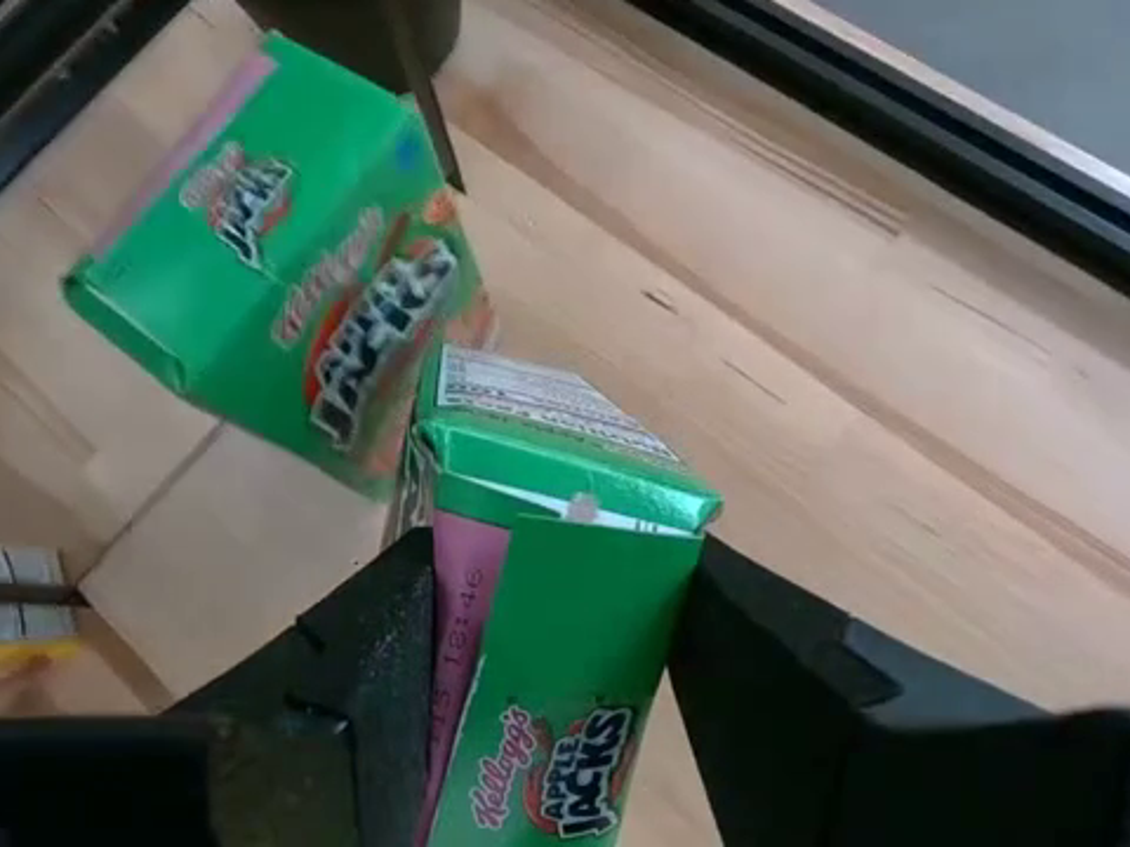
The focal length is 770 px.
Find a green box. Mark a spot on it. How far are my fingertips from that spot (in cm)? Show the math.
Where the fingertips would meet: pixel (567, 556), depth ~ 10.9 cm
Green box: pixel (278, 278), depth ~ 14.4 cm
Ahead = object depth - fingertip depth = 14.4 - 10.9 = 3.5 cm
Right of the fingertips ~ -5.1 cm
Down from the fingertips ~ -4.6 cm
Total distance = sqrt(ahead**2 + right**2 + down**2) = sqrt(3.5**2 + (-5.1)**2 + (-4.6)**2) = 7.7 cm
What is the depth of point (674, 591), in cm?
9.2
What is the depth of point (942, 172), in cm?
29.9
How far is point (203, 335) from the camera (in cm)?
14.1
